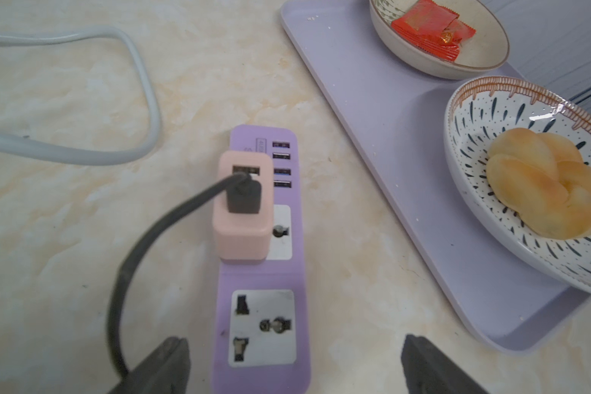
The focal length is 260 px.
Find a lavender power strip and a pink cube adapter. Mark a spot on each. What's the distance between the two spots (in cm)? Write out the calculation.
Lavender power strip: at (261, 313), depth ~ 13.8 cm
Pink cube adapter: at (243, 236), depth ~ 12.0 cm
Gap in the image plane ~ 4.2 cm
Depth gap = 13.8 - 12.0 = 1.8 cm
Total distance = sqrt(gap in the image plane**2 + depth gap**2) = sqrt(4.2**2 + 1.8**2) = 4.6 cm
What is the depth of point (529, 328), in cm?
18.1
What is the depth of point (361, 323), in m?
0.164
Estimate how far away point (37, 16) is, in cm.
22.9
